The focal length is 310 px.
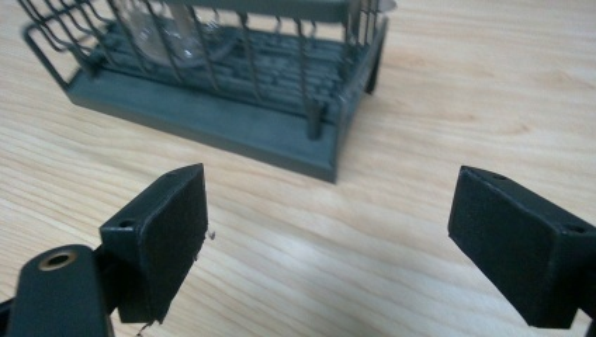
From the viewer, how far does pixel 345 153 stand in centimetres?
19.9

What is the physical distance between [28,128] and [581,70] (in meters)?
0.434

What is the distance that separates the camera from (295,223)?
16.8cm

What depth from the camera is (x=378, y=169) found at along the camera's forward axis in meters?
0.189

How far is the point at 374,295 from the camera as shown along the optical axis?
0.142 m

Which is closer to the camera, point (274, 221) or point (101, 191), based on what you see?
point (274, 221)

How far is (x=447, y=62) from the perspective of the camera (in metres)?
0.257

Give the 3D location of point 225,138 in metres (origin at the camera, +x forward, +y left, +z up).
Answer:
(0.197, 0.046, 0.020)

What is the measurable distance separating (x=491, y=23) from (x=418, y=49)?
0.091 m

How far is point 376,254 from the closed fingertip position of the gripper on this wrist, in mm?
63

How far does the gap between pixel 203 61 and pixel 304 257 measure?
0.141 metres

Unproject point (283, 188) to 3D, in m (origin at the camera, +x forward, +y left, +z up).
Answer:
(0.183, 0.008, -0.012)

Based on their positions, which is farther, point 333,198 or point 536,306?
point 333,198

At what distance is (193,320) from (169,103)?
0.482ft

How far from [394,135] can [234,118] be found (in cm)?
10.8

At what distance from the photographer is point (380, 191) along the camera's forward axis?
0.178 meters

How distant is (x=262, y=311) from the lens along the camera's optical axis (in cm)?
14.0

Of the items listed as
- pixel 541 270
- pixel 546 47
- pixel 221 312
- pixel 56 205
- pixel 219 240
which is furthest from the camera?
pixel 546 47

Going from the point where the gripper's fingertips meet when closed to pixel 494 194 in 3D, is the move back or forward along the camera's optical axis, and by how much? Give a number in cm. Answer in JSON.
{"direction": "back", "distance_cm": 3.6}

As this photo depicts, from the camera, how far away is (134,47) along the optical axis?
0.205m

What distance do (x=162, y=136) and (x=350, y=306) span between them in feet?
0.556

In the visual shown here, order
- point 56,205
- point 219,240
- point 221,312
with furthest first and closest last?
point 56,205, point 219,240, point 221,312

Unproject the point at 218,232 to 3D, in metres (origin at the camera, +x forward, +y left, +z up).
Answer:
(0.168, 0.043, -0.035)

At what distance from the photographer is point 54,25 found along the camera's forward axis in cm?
35.1

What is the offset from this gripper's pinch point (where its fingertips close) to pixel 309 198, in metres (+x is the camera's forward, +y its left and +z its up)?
(0.066, 0.001, -0.009)

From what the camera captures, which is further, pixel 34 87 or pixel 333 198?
pixel 34 87

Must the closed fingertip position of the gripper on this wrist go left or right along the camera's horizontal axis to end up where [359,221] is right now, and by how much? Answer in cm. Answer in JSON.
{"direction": "right", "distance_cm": 2.5}
